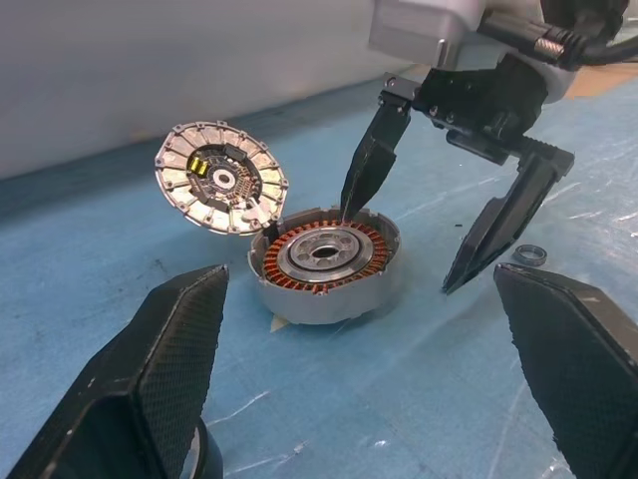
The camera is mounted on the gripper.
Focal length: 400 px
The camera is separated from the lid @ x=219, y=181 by 0.27 meters.
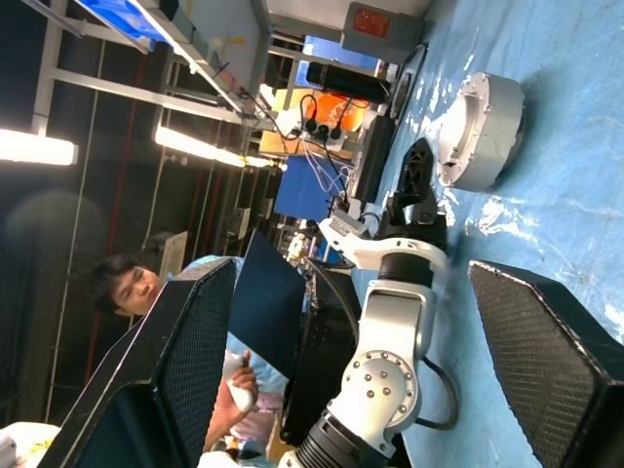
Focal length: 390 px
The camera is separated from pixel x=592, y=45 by 0.22 meters.
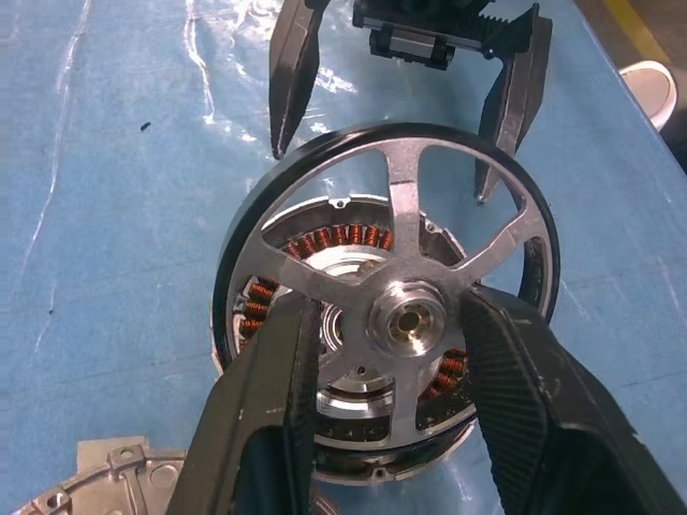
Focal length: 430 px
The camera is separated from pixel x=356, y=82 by 0.23 meters.
